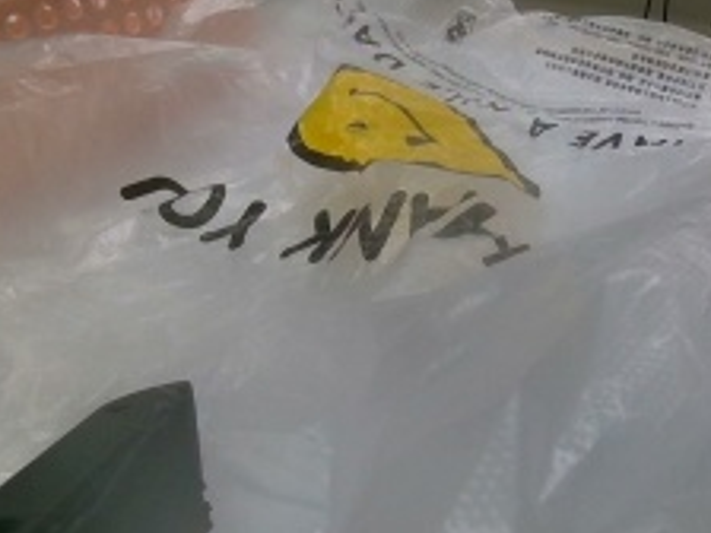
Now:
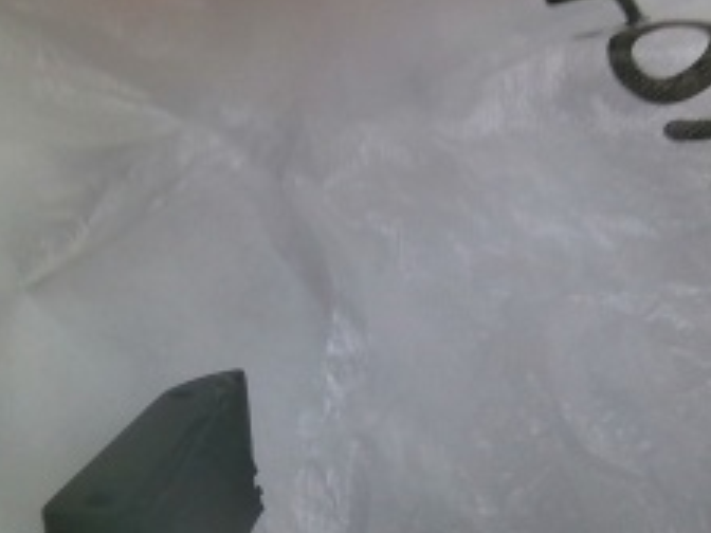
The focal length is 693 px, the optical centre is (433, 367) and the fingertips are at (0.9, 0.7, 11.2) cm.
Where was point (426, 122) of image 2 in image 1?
[53, 270]
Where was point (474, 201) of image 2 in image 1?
[91, 301]
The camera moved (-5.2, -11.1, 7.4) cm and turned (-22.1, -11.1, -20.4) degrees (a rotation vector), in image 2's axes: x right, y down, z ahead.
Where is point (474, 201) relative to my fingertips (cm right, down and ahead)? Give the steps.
Match in image 1: (91, 301)
Lens distortion: small
Corrected for the turn = (91, 301) rotated by (22.1, 11.1, 20.4) degrees = (303, -80)
Shift in y = -80 - 201 = -281 px
Pixels from centre = -80 - 367 = -447 px
Depth = (focal length * move down - pixels from centre * move ahead) / shift = (693 * (-11.1) - (-447) * 7.4) / (-281) = (-7692.3 - (-3307.8)) / (-281) = -4384.5 / (-281) = 15.6 cm
Right of the camera = (x - centre x) * depth / focal length = (474 - 433) * 15.6 / 693 = 0.9 cm
Down from the camera = (y - centre y) * depth / focal length = (201 - 367) * 15.6 / 693 = -3.7 cm
From the fingertips = (right, down, depth) - fingertips = (0.9, -3.7, 15.6) - (0.9, 0.7, 11.2) = (0.0, -4.4, 4.4) cm
If I closed now, would that point be between the fingertips? no
